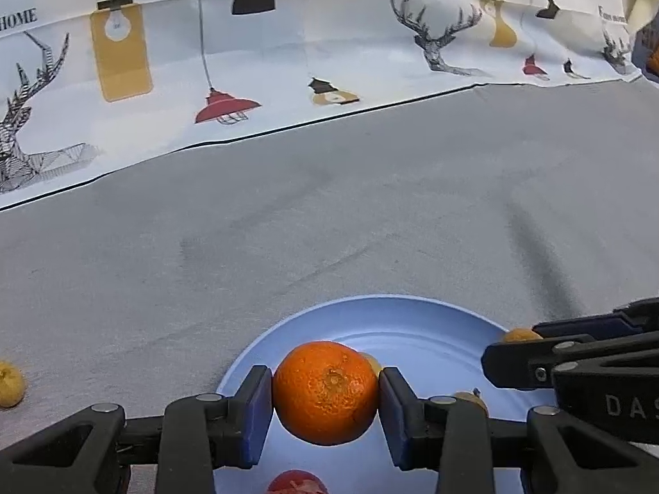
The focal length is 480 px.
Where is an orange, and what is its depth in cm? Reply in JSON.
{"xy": [327, 391], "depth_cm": 13.8}
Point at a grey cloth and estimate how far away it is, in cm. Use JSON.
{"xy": [406, 219], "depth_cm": 39.9}
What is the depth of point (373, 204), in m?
0.409
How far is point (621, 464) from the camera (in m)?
0.070
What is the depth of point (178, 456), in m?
0.077
